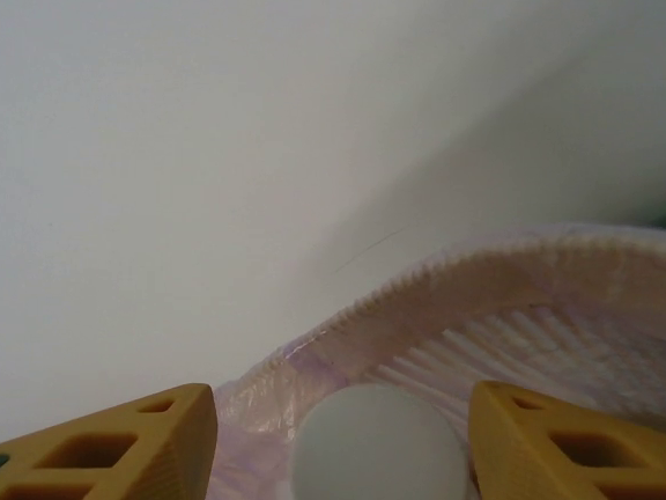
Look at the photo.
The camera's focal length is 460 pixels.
camera proximity the spot at pixel column 172, row 366 vs the spot at pixel column 409, row 294:
The spot at pixel column 409, row 294.
the spot at pixel column 205, row 439 z-depth:
0.090 m.
closest between the spot at pixel column 346, row 263 and the spot at pixel column 16, row 461:
The spot at pixel column 16, row 461.
larger camera distance the spot at pixel column 374, row 42 or the spot at pixel column 353, row 362:
The spot at pixel column 374, row 42.
Distance (the spot at pixel column 409, row 294, the spot at pixel column 205, row 439):
0.053 m.
